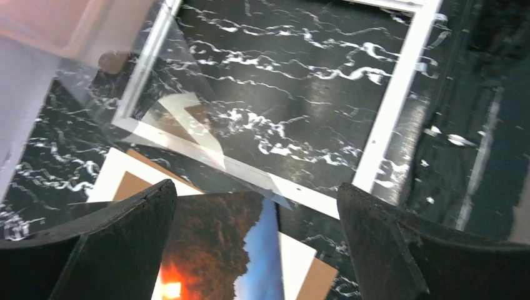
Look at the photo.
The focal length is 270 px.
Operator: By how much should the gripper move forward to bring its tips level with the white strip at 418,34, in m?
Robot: 0.295 m
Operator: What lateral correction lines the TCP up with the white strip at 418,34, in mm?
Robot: right by 230 mm
